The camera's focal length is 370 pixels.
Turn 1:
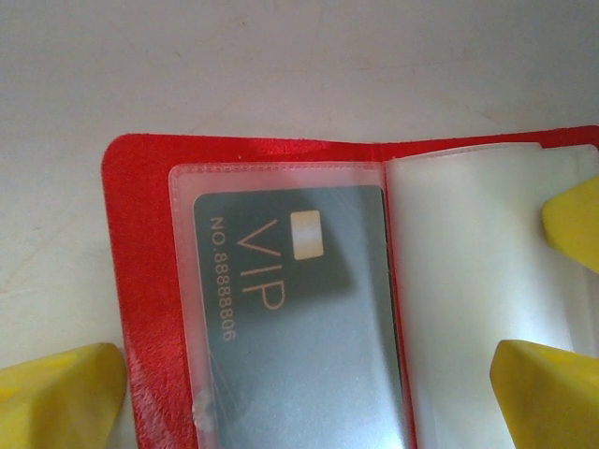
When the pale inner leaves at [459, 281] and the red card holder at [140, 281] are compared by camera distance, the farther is the pale inner leaves.
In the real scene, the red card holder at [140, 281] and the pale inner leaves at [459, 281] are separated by 8.8cm, point to point.
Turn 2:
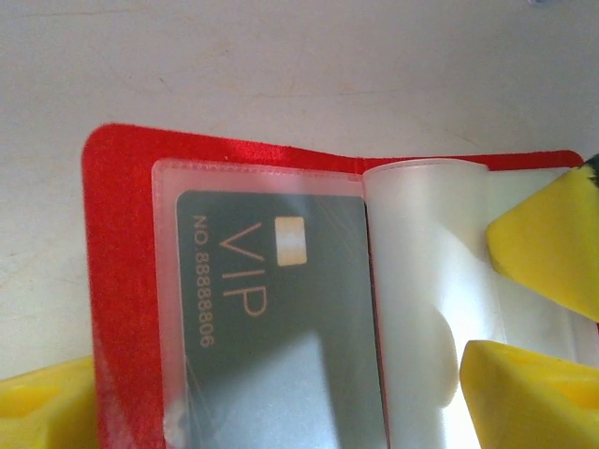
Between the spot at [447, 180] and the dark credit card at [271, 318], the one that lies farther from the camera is the spot at [447, 180].
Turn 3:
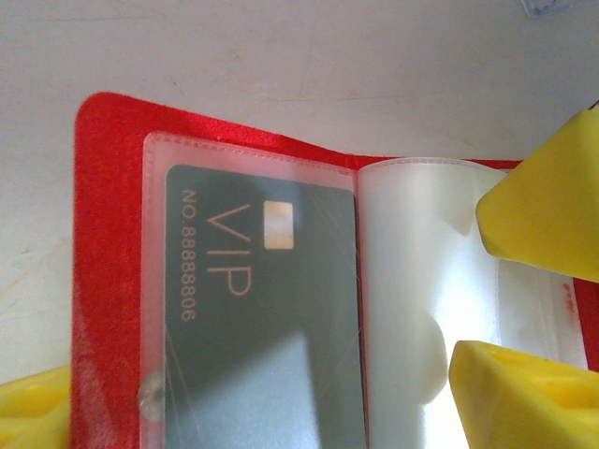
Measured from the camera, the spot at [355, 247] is 9.8cm away.
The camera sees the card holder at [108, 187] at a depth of 6.2cm.
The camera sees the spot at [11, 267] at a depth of 8.8cm.
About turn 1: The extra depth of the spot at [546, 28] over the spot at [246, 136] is 2.4cm.
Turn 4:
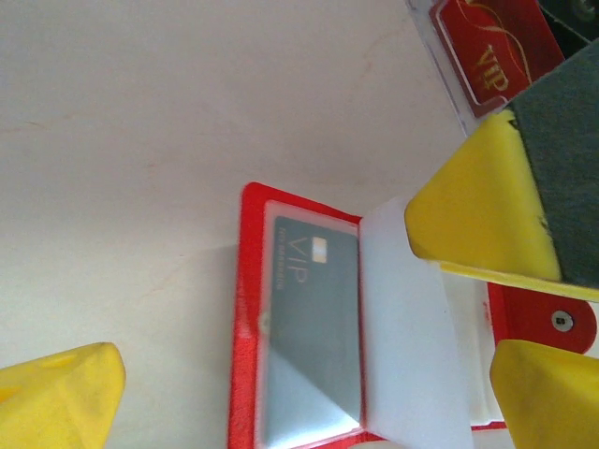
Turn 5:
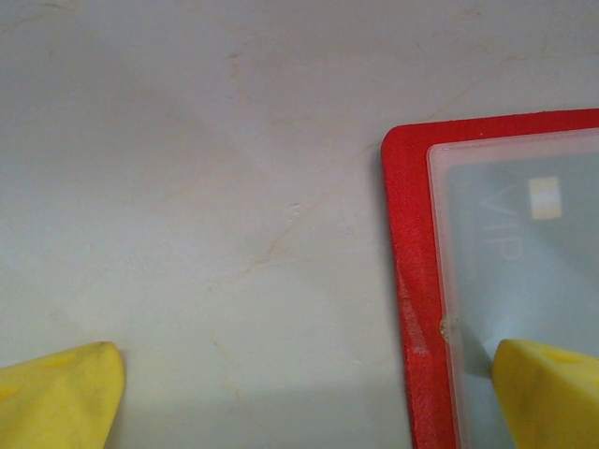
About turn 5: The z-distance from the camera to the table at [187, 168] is 10.0cm.
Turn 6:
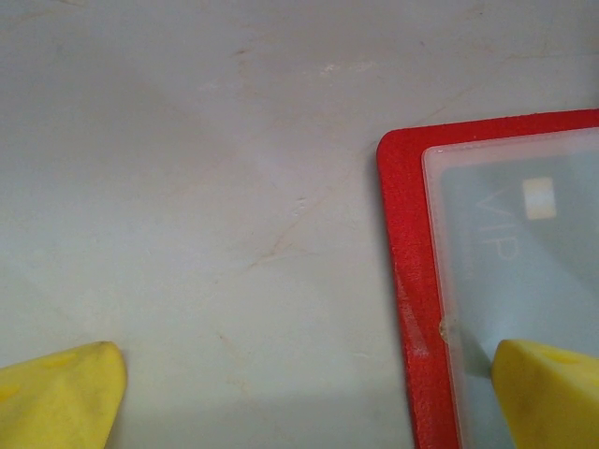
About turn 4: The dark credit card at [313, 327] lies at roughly 15.0cm from the camera.
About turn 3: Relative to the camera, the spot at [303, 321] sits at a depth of 8.4cm.
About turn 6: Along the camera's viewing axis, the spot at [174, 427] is 9.5cm out.
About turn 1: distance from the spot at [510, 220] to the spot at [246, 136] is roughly 8.5cm
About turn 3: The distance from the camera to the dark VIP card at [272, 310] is 7.9cm.
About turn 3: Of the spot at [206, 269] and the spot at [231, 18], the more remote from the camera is the spot at [231, 18].
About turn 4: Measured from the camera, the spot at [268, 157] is 19.2cm away.
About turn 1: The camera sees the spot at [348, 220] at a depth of 10.1cm.
